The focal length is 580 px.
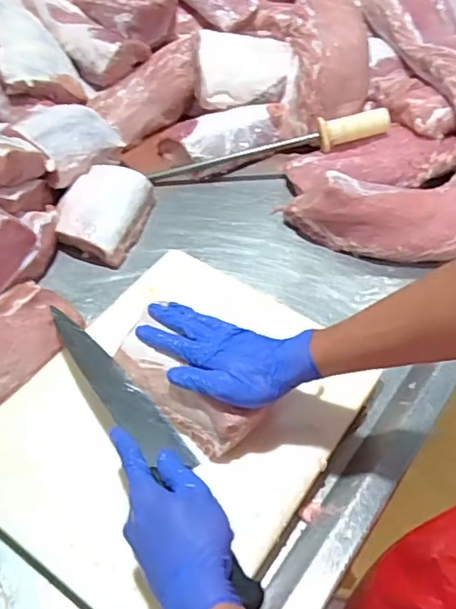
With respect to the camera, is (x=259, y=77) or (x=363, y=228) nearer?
(x=363, y=228)

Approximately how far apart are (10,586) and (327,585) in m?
0.28

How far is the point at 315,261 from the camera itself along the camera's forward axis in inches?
30.75

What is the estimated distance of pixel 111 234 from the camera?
29.80 inches

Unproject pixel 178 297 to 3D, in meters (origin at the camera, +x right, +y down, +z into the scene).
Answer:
(-0.061, -0.009, 0.714)

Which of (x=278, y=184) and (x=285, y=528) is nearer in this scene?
(x=285, y=528)

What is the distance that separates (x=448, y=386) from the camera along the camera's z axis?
63.5cm

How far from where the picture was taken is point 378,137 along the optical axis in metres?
0.85

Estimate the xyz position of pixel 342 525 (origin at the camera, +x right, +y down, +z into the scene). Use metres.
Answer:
(0.107, 0.207, 0.547)

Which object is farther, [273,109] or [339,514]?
[273,109]

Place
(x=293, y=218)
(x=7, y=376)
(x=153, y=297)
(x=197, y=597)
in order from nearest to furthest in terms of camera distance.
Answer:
(x=197, y=597) < (x=7, y=376) < (x=153, y=297) < (x=293, y=218)

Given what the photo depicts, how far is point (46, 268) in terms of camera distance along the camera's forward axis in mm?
751

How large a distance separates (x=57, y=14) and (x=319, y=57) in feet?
1.55

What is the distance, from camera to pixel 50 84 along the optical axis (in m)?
0.87

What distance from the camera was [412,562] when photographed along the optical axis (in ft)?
1.68

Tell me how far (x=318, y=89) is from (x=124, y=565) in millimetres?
714

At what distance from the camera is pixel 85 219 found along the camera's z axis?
0.75 metres

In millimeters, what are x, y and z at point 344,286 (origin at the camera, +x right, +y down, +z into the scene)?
(151, -23, 754)

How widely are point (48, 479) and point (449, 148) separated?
711mm

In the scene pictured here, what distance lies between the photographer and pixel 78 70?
94.5 cm

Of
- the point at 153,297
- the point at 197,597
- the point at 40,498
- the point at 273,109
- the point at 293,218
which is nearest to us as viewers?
the point at 197,597

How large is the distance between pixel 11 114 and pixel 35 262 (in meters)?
0.28

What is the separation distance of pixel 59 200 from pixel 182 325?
334 millimetres
